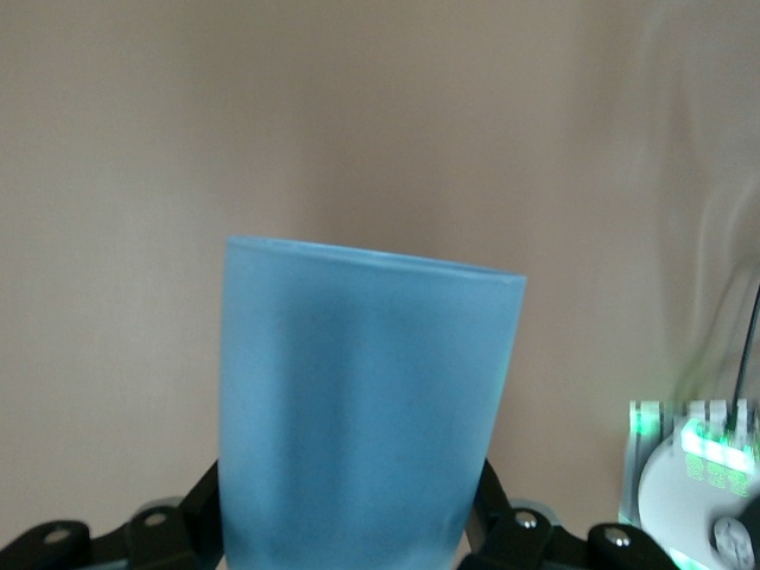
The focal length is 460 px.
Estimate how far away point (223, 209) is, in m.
0.424
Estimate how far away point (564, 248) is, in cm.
52.8
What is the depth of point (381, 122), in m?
0.466
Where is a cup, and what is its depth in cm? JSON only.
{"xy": [365, 359], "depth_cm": 10.0}
